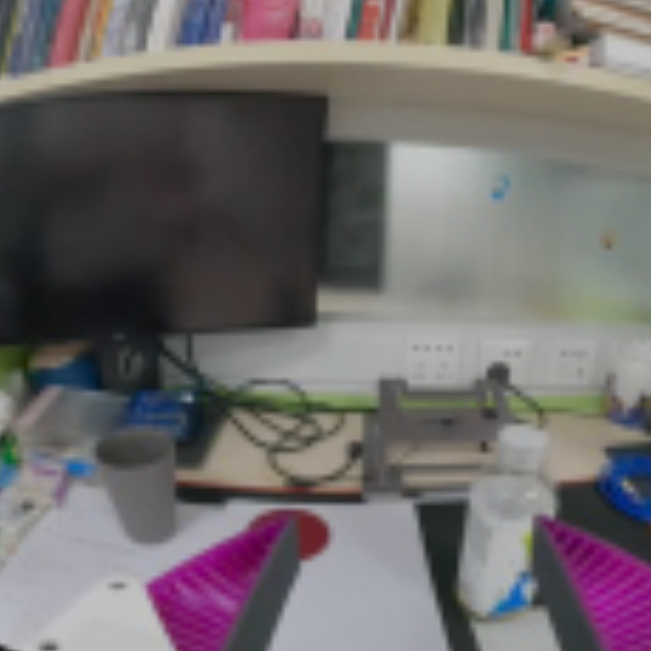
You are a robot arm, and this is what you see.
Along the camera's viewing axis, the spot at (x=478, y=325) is 29 in out.
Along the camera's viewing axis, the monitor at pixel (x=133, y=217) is 23 in out.
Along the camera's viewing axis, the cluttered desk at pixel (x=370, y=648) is 13 in out.
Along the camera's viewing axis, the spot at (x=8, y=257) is 22 in out.
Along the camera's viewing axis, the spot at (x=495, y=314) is 29 in out.
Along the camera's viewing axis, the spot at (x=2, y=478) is 20 in out.
